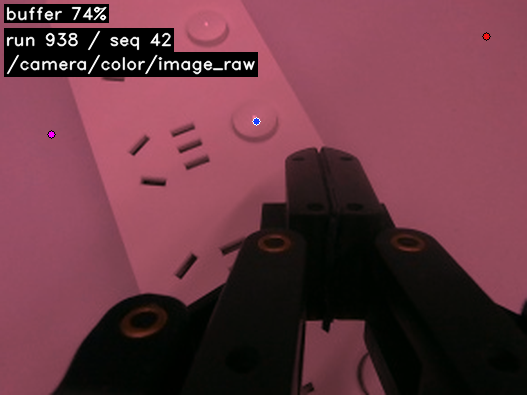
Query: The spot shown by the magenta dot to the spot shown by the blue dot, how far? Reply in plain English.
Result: Straight line: 0.092 m.
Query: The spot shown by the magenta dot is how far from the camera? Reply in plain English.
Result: That's 0.165 m.
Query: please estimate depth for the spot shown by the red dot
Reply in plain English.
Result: Maybe 0.179 m.
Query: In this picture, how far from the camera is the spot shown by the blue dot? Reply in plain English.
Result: Close to 0.128 m.
